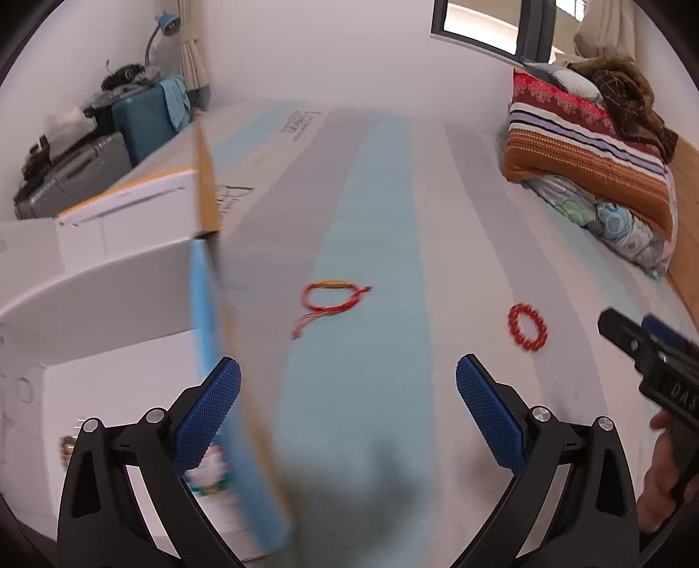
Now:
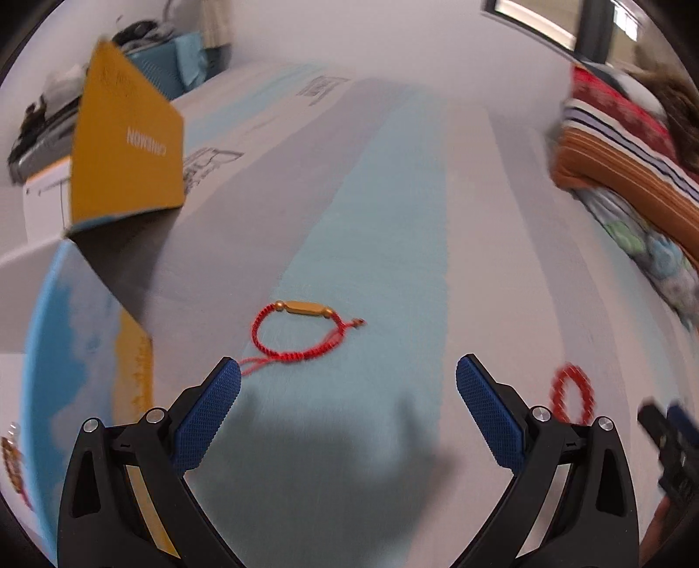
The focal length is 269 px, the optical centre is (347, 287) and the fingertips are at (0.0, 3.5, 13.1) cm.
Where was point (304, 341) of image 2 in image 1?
[337, 301]
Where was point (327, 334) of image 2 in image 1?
[350, 296]
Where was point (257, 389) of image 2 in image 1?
[309, 336]
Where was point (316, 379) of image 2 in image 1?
[346, 325]
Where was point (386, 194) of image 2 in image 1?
[372, 206]
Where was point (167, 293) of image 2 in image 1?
[233, 286]
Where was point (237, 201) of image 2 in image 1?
[264, 223]
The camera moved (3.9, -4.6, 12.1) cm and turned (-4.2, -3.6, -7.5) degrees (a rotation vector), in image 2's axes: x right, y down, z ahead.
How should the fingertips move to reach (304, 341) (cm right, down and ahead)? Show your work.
Same point in image 1: (337, 301)
Lens distortion: small
Corrected for the turn = (337, 301) rotated by (4.2, 3.6, 7.5) degrees = (353, 281)
Parallax in y = 281 - 341 = -60 px
Pixels from centre = 281 - 287 = -6 px
Depth = (focal length * move down - pixels from centre * move ahead) / parallax = (269 * (-4.6) - (-6) * 12.1) / (-60) = (-1237.4 - (-72.6)) / (-60) = -1164.8 / (-60) = 19.4 cm
Right of the camera = (x - centre x) * depth / focal length = (304 - 347) * 19.4 / 269 = -3.1 cm
Down from the camera = (y - centre y) * depth / focal length = (341 - 287) * 19.4 / 269 = 3.9 cm
Offset = (right, down, depth) - fingertips = (-3.1, 3.9, 19.4) - (0.0, 3.5, 13.1) = (-3.1, 0.4, 6.3) cm
Is that point where the fingertips would close? no
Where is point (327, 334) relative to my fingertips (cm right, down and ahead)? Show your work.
Same point in image 1: (350, 296)
Lens distortion: small
Corrected for the turn = (350, 296) rotated by (4.2, 3.6, 7.5) degrees = (367, 278)
Parallax in y = 278 - 334 = -56 px
Pixels from centre = 278 - 287 = -9 px
Depth = (focal length * move down - pixels from centre * move ahead) / parallax = (269 * (-4.6) - (-9) * 12.1) / (-56) = (-1237.4 - (-108.9)) / (-56) = -1128.5 / (-56) = 20.2 cm
Right of the camera = (x - centre x) * depth / focal length = (327 - 347) * 20.2 / 269 = -1.5 cm
Down from the camera = (y - centre y) * depth / focal length = (334 - 287) * 20.2 / 269 = 3.5 cm
Offset = (right, down, depth) - fingertips = (-1.5, 3.5, 20.2) - (0.0, 3.5, 13.1) = (-1.5, 0.0, 7.1) cm
Is that point where the fingertips would close? no
